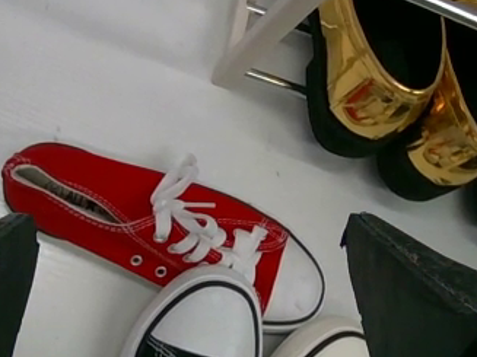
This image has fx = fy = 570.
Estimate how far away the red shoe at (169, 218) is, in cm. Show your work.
Physical size ≈ 23.6 cm
Opposite edges: (24, 151), (323, 289)
Size in pixels = √((323 − 24)² + (289 − 151)²) = 329 px
Depth = focal length × physical size / size in pixels = 570 × 23.6 / 329 = 40.9 cm
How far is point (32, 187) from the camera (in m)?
0.344
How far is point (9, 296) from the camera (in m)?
0.130
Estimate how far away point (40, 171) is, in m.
0.349
